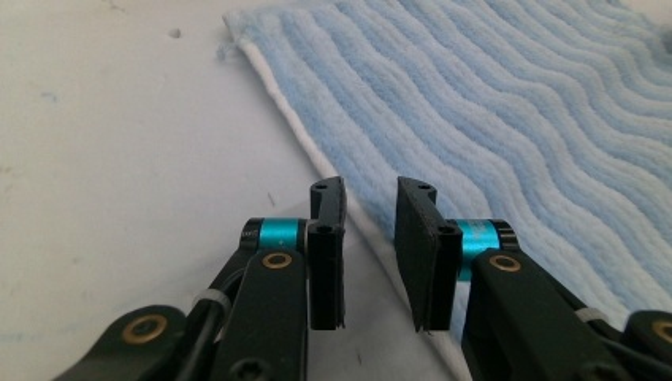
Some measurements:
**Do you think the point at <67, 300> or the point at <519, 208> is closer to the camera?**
the point at <67, 300>

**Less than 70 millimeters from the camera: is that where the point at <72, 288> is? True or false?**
false

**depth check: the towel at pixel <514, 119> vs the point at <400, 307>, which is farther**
the towel at pixel <514, 119>

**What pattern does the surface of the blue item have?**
It has wavy raised ridges running across it in lighter and darker blue.

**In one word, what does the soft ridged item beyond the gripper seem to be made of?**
Fabric

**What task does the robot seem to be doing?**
The gripper seems to be reaching for the edge of a cloth, perhaps to pick it up or fold it.

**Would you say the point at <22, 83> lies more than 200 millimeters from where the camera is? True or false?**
false

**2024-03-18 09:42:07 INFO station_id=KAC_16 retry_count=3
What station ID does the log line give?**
KAC_16

